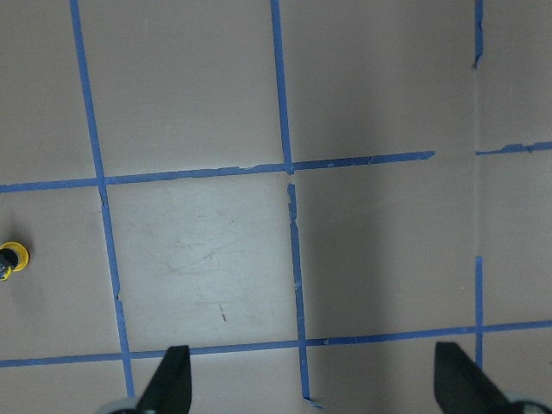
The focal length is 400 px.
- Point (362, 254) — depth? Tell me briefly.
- Roughly 52.9 cm from the viewpoint.
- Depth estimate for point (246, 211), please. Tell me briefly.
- Around 51.7 cm.
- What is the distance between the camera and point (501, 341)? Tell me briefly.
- Somewhere near 55.3 cm.
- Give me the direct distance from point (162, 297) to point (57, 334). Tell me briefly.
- My estimate is 15.3 cm.
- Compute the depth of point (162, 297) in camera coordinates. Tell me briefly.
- Roughly 53.7 cm.
